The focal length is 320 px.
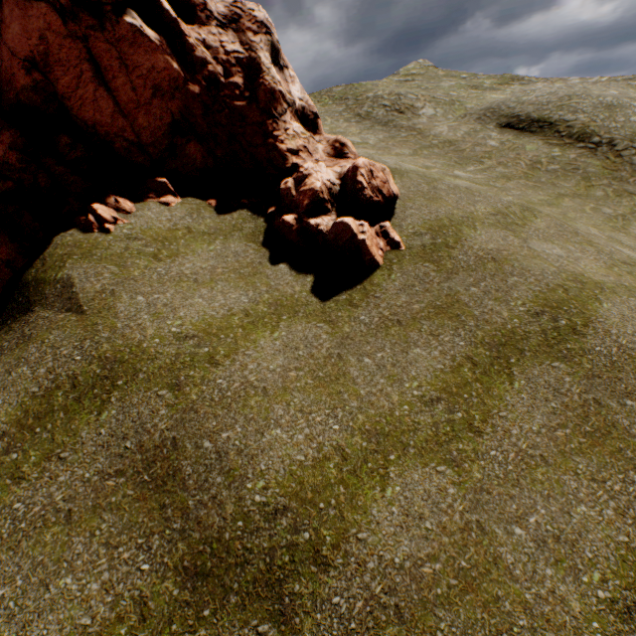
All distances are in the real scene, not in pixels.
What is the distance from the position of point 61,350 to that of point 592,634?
8.38 meters

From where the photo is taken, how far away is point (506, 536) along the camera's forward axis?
4234 millimetres

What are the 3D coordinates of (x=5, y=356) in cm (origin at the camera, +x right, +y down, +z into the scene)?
(-556, 68, 566)

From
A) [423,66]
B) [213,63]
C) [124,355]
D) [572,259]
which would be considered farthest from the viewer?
[423,66]

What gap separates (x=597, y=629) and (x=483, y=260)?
623cm

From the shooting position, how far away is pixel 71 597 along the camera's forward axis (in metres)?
3.81

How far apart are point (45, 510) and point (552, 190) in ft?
77.2

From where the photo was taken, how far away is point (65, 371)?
5.24m

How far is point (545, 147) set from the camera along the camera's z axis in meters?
21.1

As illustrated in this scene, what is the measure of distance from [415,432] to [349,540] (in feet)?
5.98

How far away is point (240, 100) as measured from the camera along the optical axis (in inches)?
353

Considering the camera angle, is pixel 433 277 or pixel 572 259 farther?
pixel 572 259

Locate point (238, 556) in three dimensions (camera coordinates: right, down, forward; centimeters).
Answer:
(-100, 303, 403)

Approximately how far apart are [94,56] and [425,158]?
62.4ft

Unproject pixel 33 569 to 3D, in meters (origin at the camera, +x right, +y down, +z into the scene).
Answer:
(-3.52, 3.11, 3.93)

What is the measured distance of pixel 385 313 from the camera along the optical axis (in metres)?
6.57

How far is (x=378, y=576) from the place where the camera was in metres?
3.95

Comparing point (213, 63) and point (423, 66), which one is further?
point (423, 66)

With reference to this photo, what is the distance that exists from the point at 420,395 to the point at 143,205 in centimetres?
791

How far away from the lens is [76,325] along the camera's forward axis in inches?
223

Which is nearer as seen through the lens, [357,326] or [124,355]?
[124,355]

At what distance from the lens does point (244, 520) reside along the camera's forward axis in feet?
13.8

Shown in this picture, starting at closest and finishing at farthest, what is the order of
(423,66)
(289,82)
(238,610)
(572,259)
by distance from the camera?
(238,610)
(572,259)
(289,82)
(423,66)
